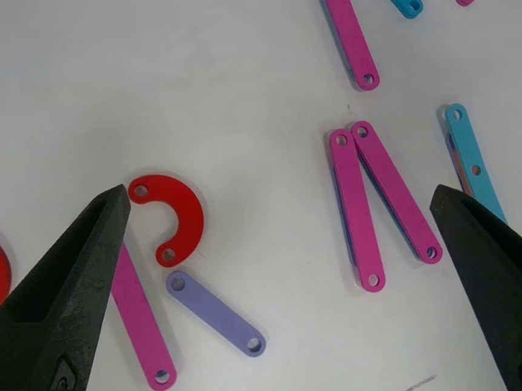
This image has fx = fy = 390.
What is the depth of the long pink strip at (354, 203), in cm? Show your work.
Actual size ~ 13.0 cm
Opposite edges: (337, 130), (375, 291)
Size in pixels = sqrt((375 - 337)**2 + (291 - 130)**2) = 165 px
Distance from the camera = focal length * actual size / size in pixels = 390 * 13.0 / 165 = 30.7 cm
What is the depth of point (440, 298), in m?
0.320
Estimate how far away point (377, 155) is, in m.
0.312
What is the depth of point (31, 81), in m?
0.279
